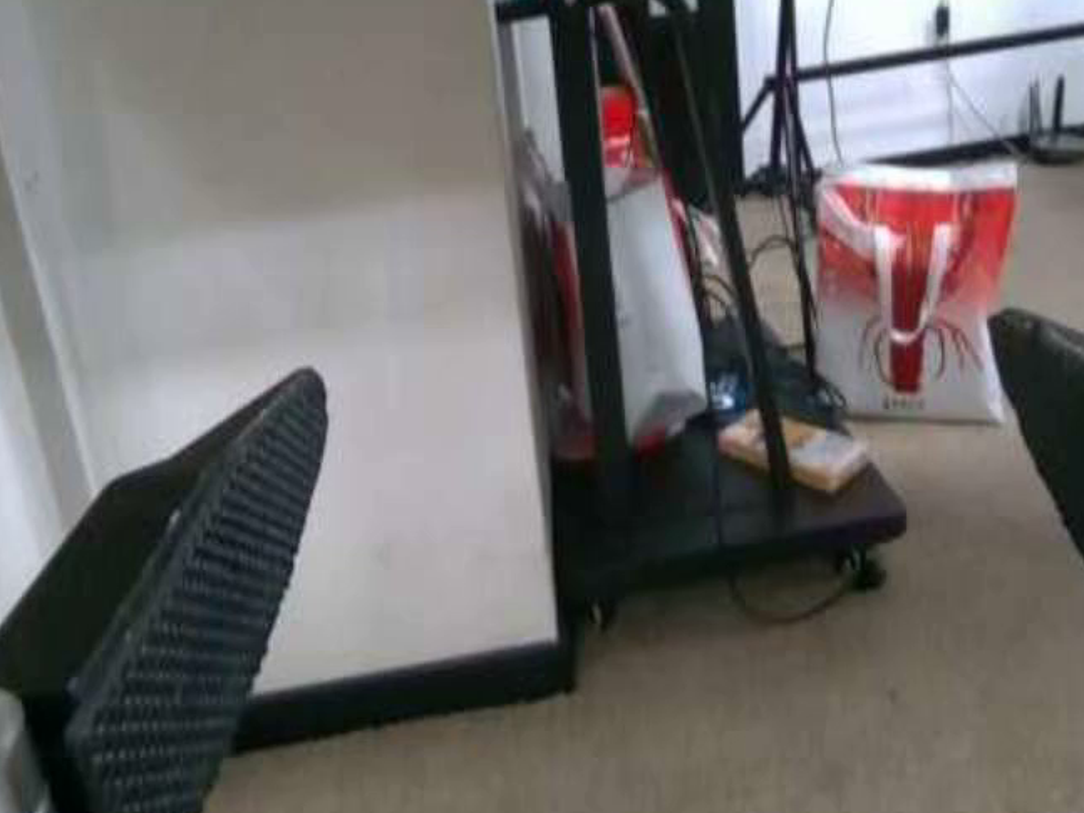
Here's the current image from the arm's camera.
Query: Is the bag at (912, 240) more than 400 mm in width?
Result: No
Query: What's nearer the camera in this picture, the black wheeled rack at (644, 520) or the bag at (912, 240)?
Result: The black wheeled rack
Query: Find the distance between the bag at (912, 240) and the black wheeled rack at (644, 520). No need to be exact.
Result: Approximately 57 cm
